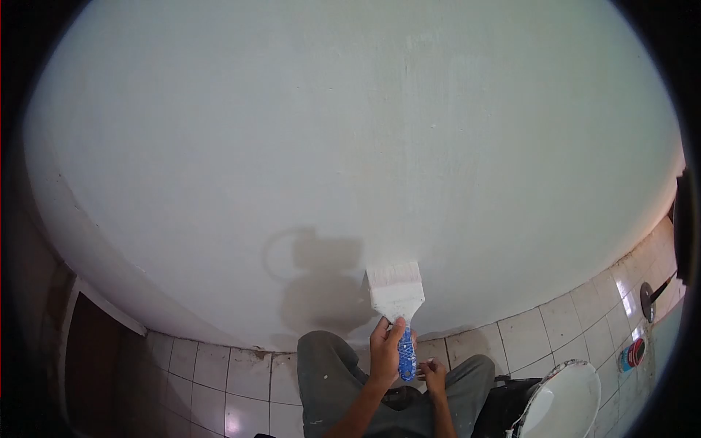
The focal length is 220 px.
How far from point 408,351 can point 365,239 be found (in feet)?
0.67

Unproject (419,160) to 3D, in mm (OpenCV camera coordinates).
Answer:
(88, -85, 267)

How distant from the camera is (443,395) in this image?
1.307 ft

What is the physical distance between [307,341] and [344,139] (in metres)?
0.56

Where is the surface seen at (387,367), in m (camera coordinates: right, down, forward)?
(0.058, 0.219, 0.298)

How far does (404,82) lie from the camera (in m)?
0.19

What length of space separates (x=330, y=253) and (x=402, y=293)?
0.15 meters

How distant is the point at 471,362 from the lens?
495 mm

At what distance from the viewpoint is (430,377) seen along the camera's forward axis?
0.45m

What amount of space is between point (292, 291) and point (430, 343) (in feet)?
2.60

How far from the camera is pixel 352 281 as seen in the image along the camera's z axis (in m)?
0.49

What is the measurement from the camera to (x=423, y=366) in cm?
51.0

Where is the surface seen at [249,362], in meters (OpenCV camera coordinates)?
(-0.584, 0.783, 1.026)

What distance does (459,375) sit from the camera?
1.533 ft

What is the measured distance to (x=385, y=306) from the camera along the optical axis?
37.3 centimetres

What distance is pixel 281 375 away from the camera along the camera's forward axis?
0.95 metres

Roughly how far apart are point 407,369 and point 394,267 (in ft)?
0.65
